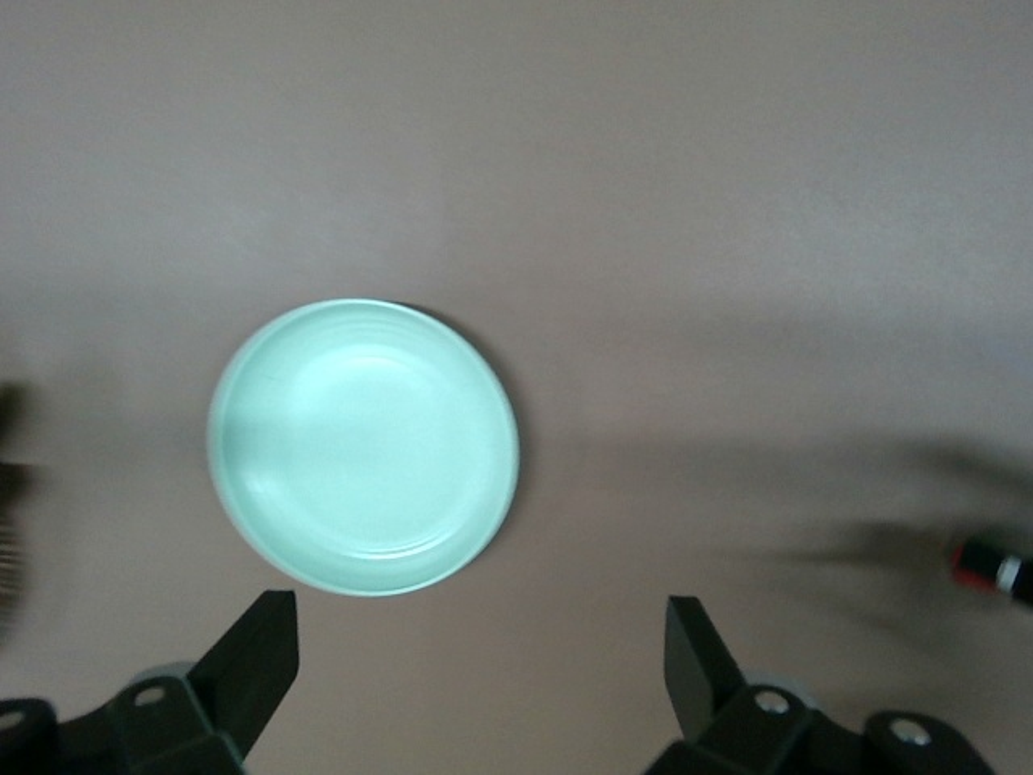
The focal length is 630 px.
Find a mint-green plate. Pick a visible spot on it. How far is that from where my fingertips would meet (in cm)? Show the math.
Where the fingertips would meet: at (482, 631), depth ~ 16.4 cm
Mint-green plate: at (363, 448), depth ~ 42.6 cm
Ahead = object depth - fingertip depth = 42.6 - 16.4 = 26.2 cm
Right of the fingertips ~ -9.7 cm
Down from the fingertips ~ -2.6 cm
Straight-line distance = sqrt(ahead**2 + right**2 + down**2) = sqrt(26.2**2 + (-9.7)**2 + (-2.6)**2) = 28.1 cm
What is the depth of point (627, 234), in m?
0.399
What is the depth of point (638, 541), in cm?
43.6
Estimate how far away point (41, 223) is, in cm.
40.9
